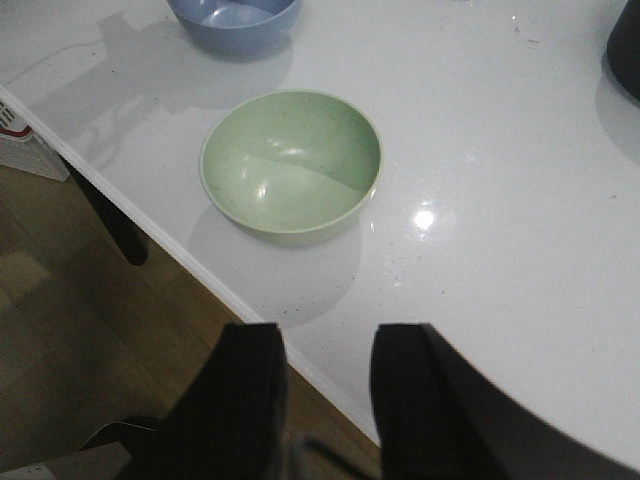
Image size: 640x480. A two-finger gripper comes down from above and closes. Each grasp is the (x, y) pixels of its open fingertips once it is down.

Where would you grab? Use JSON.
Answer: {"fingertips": [[265, 265], [281, 228]]}

